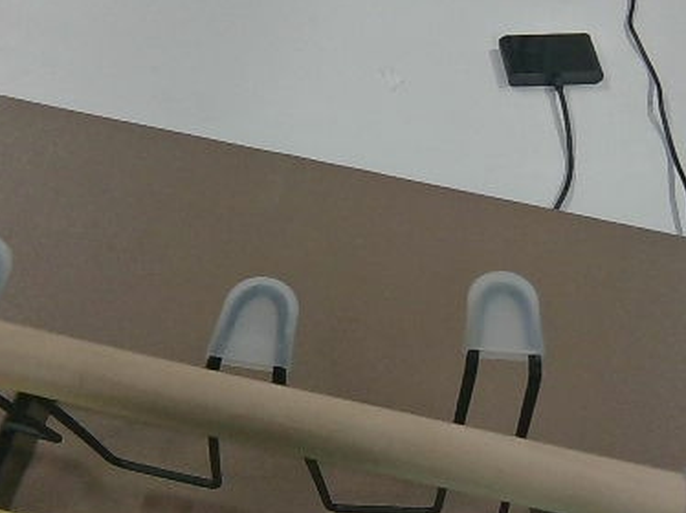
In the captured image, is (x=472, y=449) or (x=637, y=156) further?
(x=637, y=156)

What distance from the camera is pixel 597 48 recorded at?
65.7 cm

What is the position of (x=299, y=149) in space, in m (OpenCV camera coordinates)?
(-0.030, -0.075, 0.595)

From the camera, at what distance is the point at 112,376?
192 mm

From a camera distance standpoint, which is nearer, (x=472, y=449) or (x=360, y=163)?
(x=472, y=449)

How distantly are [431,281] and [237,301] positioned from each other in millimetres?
202

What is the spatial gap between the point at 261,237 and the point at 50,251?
9.9cm

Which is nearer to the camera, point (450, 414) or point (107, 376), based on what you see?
point (107, 376)

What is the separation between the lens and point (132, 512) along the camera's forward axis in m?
0.354

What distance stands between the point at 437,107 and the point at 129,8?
0.831ft

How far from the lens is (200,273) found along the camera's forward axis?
1.364 ft

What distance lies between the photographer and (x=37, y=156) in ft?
1.490

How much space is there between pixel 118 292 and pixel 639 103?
0.415m

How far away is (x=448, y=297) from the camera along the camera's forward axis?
409mm

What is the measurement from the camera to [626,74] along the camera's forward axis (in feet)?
2.108

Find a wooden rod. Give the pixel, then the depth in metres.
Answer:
(298, 403), 0.189 metres

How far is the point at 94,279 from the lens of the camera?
0.414 m

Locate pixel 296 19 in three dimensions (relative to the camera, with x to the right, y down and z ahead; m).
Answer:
(-0.037, -0.187, 0.667)
